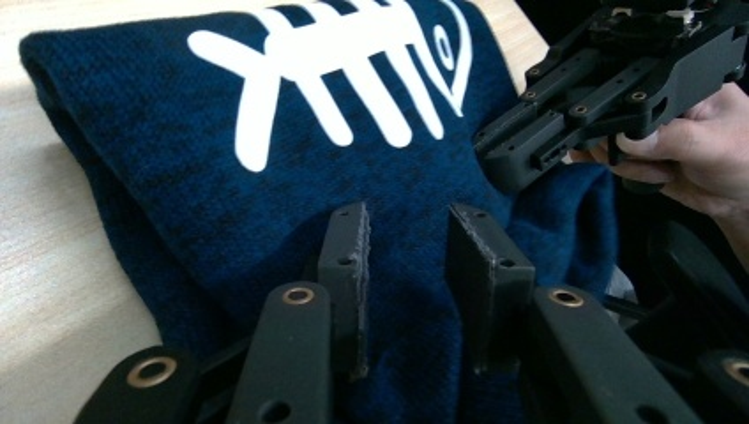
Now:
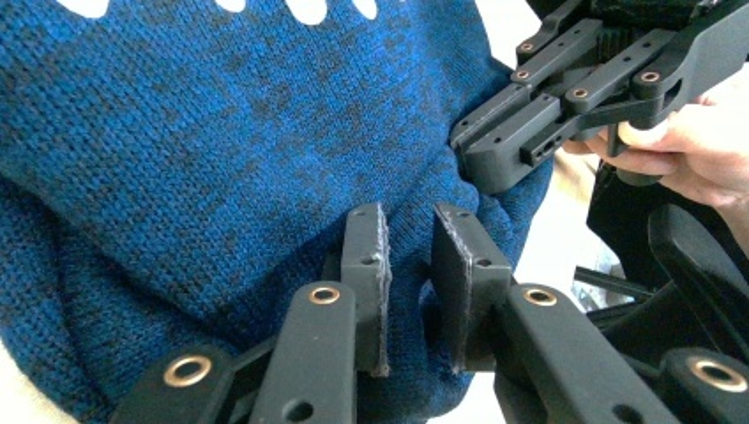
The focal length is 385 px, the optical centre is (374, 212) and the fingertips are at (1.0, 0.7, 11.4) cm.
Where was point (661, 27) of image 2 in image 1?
[648, 55]
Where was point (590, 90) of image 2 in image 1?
[589, 107]
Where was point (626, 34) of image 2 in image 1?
[620, 61]
